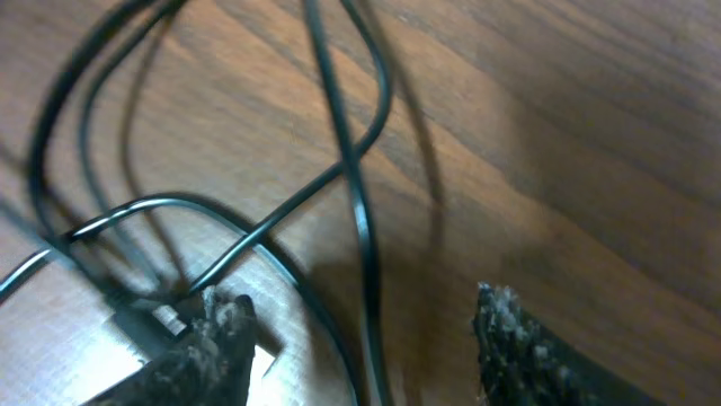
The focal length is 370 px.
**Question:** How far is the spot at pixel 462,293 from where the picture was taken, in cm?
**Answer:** 12.0cm

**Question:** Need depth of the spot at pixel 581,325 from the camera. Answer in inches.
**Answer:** 4.6in

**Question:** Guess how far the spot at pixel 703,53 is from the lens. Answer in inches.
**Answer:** 5.1in

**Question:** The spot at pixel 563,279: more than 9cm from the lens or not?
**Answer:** yes

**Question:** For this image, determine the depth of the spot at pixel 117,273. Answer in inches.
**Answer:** 4.9in

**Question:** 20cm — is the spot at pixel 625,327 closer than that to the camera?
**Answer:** yes

